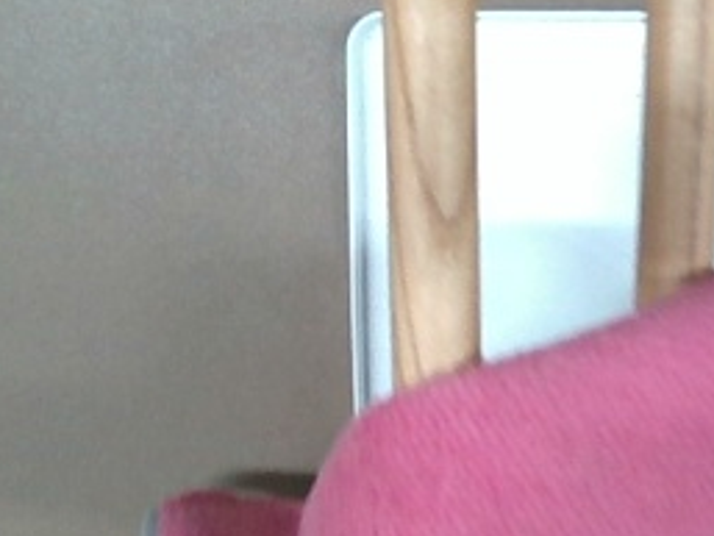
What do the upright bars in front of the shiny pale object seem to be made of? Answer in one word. Wood
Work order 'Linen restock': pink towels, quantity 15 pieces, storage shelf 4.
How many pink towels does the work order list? The work order lists 15 pieces.
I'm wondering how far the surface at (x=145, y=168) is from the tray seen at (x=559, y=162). A string stretched from the tray seen at (x=559, y=162) to the surface at (x=145, y=168) would measure 11.5 centimetres.
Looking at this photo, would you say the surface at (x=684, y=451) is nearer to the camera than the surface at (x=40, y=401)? Yes
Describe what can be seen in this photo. A pink, fabric-like item fills the lower right, with a smaller pink piece near the bottom left. Behind it are light brown upright bars and a shiny, pale flat object with a rounded corner. The rest of the view is a plain grey-brown surface, and the picture is a little blurry.
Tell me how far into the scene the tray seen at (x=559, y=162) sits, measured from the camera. The camera is separated from the tray seen at (x=559, y=162) by 28.7 centimetres.
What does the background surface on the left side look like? It is a plain, grey-brown surface.
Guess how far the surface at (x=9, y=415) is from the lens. The surface at (x=9, y=415) has a depth from the camera of 33.1 centimetres.
